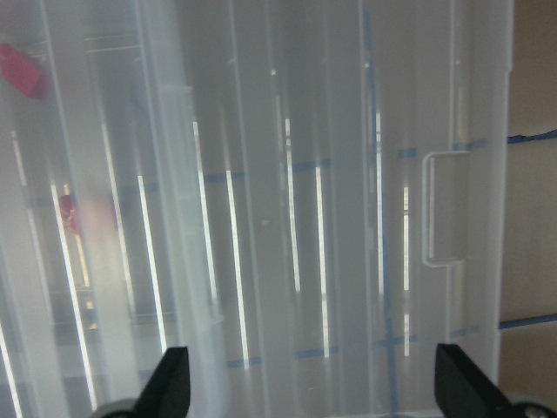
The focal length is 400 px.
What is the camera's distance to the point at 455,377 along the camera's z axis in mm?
128

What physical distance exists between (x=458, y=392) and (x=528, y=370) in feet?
1.706

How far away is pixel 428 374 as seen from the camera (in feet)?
1.357

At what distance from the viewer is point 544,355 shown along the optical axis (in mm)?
535

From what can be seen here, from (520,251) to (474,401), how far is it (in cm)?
45.7

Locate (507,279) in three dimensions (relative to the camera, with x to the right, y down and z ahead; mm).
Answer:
(285, 93, 510)

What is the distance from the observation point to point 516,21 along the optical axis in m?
0.448

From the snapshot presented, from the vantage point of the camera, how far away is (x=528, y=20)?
1.469ft

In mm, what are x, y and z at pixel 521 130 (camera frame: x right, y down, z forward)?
(281, -90, 473)

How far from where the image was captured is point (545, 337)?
52.9 cm

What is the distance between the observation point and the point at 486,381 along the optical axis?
118 millimetres

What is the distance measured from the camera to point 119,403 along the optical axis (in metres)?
0.376

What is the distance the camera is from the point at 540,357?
535 mm

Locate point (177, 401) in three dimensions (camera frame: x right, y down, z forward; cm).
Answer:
(-3.4, 6.3, 12.9)
